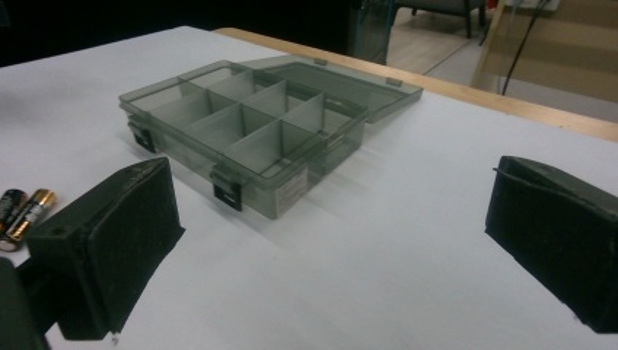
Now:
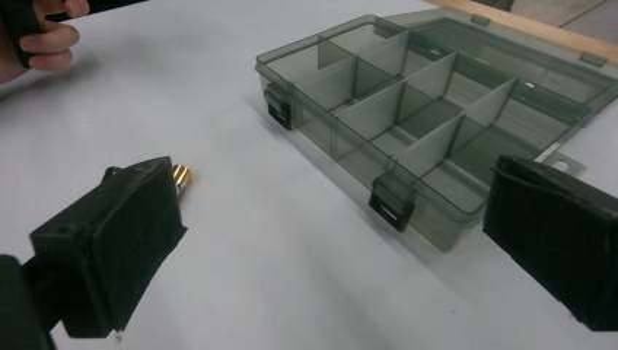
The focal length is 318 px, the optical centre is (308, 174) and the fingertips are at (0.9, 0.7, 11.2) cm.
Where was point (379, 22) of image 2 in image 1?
[233, 66]
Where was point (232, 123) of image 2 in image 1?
[102, 154]
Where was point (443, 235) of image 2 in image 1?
[268, 205]
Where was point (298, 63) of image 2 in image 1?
[161, 100]
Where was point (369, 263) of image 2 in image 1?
[213, 238]
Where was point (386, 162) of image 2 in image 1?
[216, 157]
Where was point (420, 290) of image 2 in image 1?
[251, 249]
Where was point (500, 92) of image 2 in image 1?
[313, 104]
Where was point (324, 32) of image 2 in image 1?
[184, 75]
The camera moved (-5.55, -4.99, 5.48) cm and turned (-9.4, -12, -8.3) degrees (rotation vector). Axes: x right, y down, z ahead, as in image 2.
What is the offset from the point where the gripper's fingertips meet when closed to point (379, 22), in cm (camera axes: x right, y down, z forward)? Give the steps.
In image 1: (233, 66)
Lens distortion: small
Corrected for the turn = (233, 66) rotated by (9.4, 12, 8.3) degrees = (319, 2)
Shift in x = 319 - 379 = -60 px
Pixels from centre = 319 - 308 = 11 px
Depth = (focal length * move right - pixels from centre * move ahead) / shift = (318 * (-5.55) - 11 * 5.48) / (-60) = (-1764.9 - 60.28) / (-60) = -1825.18 / (-60) = 30.4 cm
Right of the camera = (x - centre x) * depth / focal length = (379 - 308) * 30.4 / 318 = 6.8 cm
Down from the camera = (y - centre y) * depth / focal length = (22 - 174) * 30.4 / 318 = -14.5 cm
From the fingertips = (right, down, depth) - fingertips = (6.8, -14.5, 30.4) - (0.9, 0.7, 11.2) = (5.9, -15.2, 19.2) cm
Would closing now pinch that exact spot? no
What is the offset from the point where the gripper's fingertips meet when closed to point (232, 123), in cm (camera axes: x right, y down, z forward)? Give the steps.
In image 1: (102, 154)
Lens distortion: small
Corrected for the turn = (102, 154) rotated by (9.4, 12, 8.3) degrees = (190, 82)
Shift in x = 190 - 232 = -42 px
Pixels from centre = 190 - 308 = -118 px
Depth = (focal length * move right - pixels from centre * move ahead) / shift = (318 * (-5.55) - (-118) * 5.48) / (-42) = (-1764.9 - (-646.64)) / (-42) = -1118.26 / (-42) = 26.6 cm
Right of the camera = (x - centre x) * depth / focal length = (232 - 308) * 26.6 / 318 = -6.4 cm
Down from the camera = (y - centre y) * depth / focal length = (123 - 174) * 26.6 / 318 = -4.3 cm
From the fingertips = (right, down, depth) - fingertips = (-6.4, -4.3, 26.6) - (0.9, 0.7, 11.2) = (-7.3, -5.0, 15.4) cm
Would closing now pinch that exact spot? no
